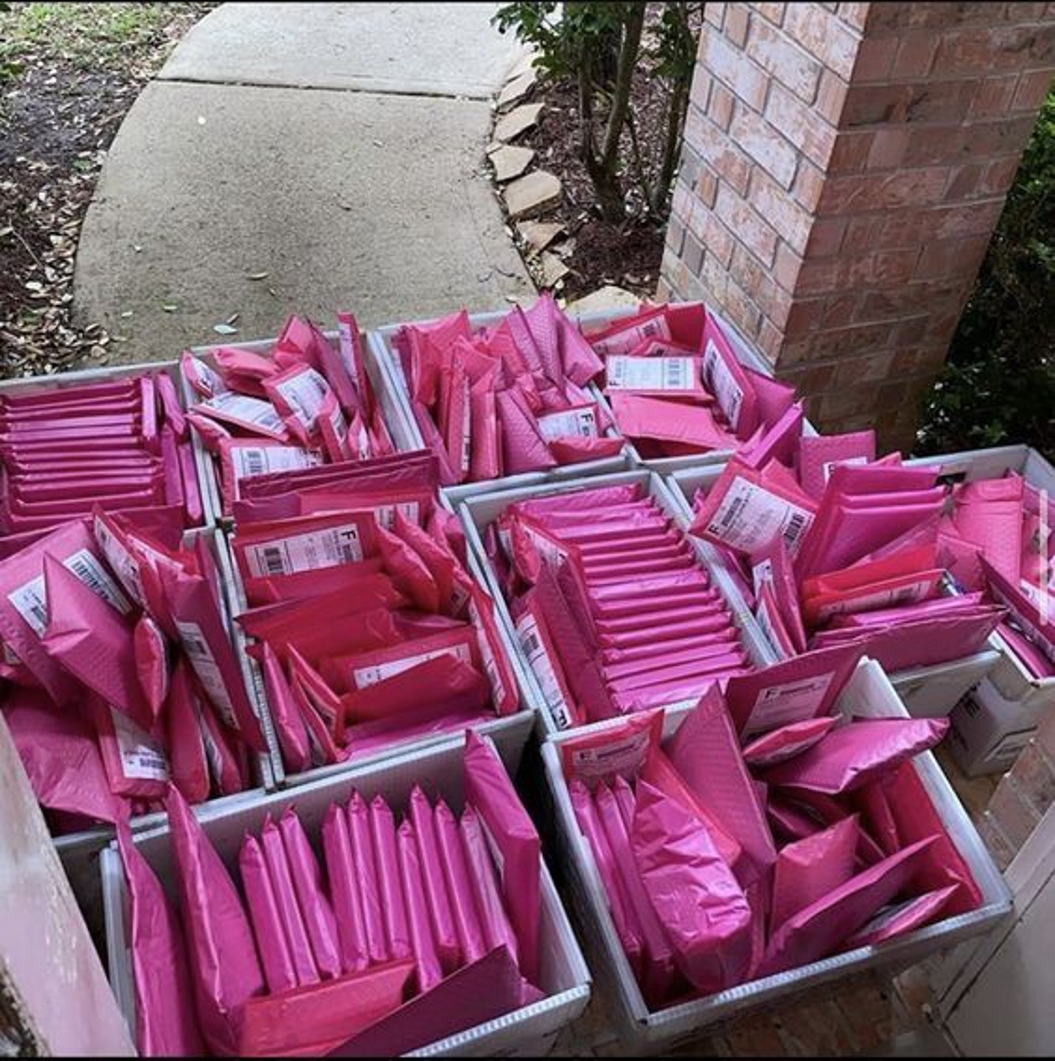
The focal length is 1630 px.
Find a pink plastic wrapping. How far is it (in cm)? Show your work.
Position in the image: (212, 932)
Opposite edges: (174, 790), (236, 1054)
Apparent size = sqrt((236 - 174)**2 + (1054 - 790)**2) = 271 px
Physical size ~ 22.7 cm
Depth = focal length * physical size / apparent size = 1630 * 22.7 / 271 = 136.5 cm
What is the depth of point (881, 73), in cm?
182.3
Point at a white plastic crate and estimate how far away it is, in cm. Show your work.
Position in the image: (311, 813)
Opposite edges: (109, 850), (584, 962)
Apparent size = sqrt((584 - 109)**2 + (962 - 850)**2) = 488 px
Physical size ~ 44.2 cm
Depth = focal length * physical size / apparent size = 1630 * 44.2 / 488 = 147.6 cm
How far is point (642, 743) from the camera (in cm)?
161.5
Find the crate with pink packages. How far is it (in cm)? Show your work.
Position in the image: (356, 940)
Opposite edges: (109, 932), (562, 906)
Apparent size = sqrt((562 - 109)**2 + (932 - 906)**2) = 454 px
Physical size ~ 40.4 cm
Depth = focal length * physical size / apparent size = 1630 * 40.4 / 454 = 145.0 cm
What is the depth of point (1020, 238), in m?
2.152
